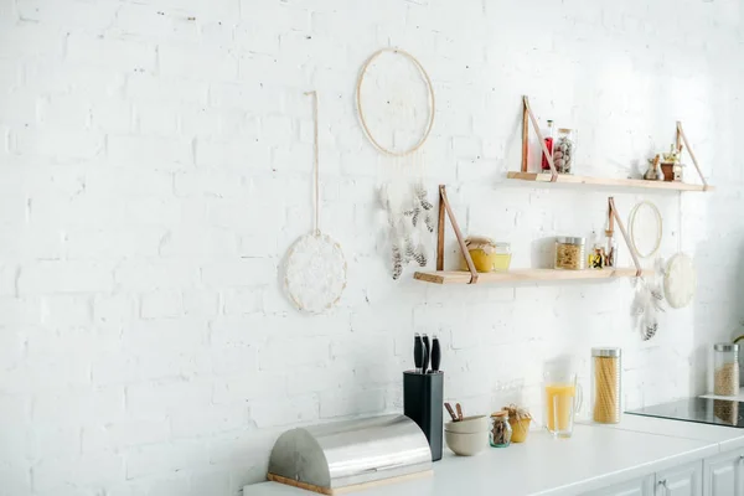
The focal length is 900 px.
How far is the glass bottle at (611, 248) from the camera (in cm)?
334.7
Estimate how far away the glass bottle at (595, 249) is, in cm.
327.0
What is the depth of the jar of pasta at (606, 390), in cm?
319.7
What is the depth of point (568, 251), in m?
3.121
